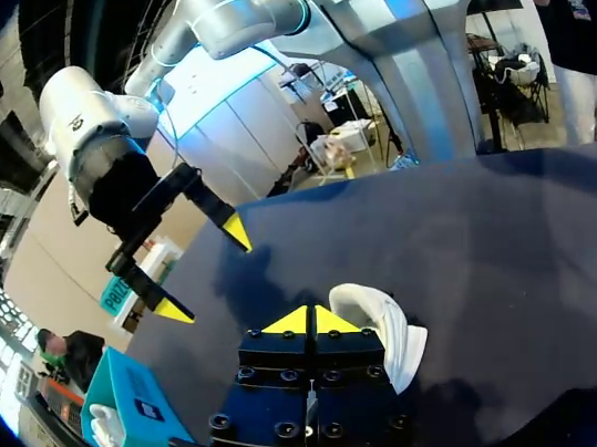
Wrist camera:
Can you tell me which is farther away, the shoe near (387, 329) or point (250, 210)? Answer in a sentence.
=> In this photo, of the shoe near (387, 329) and point (250, 210), the more distant one is point (250, 210).
I'd like the distance from the camera to point (294, 187). Answer in a sentence.
=> By my estimate, point (294, 187) is 103.1 inches from the camera.
Checking: how far is point (174, 215) from my camera right now? Answer in a sentence.
=> The image puts point (174, 215) at a depth of 76.0 inches.
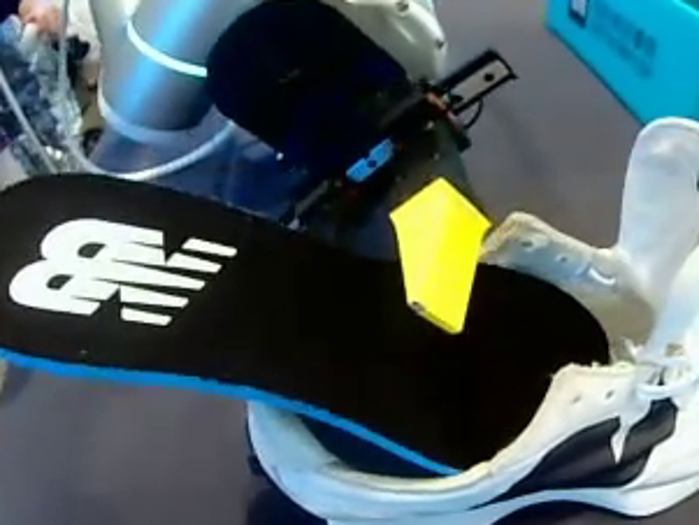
Can you tell me which is farther away, point (697, 163) or point (147, 477)? Answer in a sentence.
=> In this photo, of point (697, 163) and point (147, 477), the more distant one is point (147, 477).
I'd like the distance from the camera to point (119, 396). Answer in a sentence.
=> By my estimate, point (119, 396) is 12.7 inches from the camera.
Checking: how far is point (337, 449) from my camera right now? Answer in a sentence.
=> The image puts point (337, 449) at a depth of 6.4 inches.
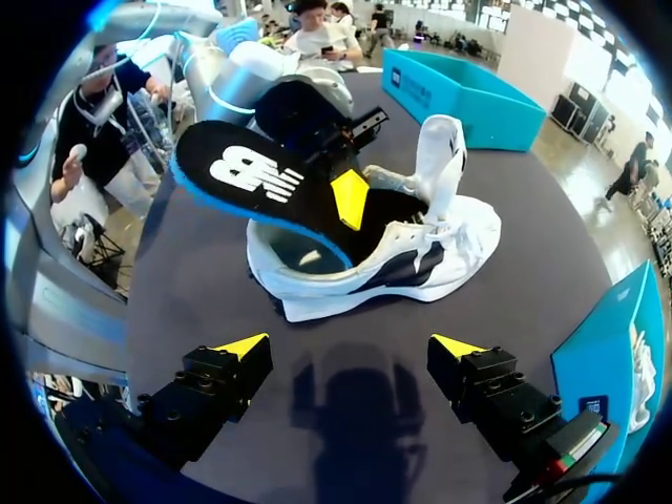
Can you tell me which is farther away, point (173, 305) or point (255, 421)? Answer in a sentence.
=> In this photo, of point (173, 305) and point (255, 421), the more distant one is point (173, 305).
I'd like the distance from the camera to point (482, 234). Answer in a sentence.
=> By my estimate, point (482, 234) is 8.4 inches from the camera.
Checking: how far is point (329, 431) from my camera right now? Answer in a sentence.
=> The image puts point (329, 431) at a depth of 7.0 inches.
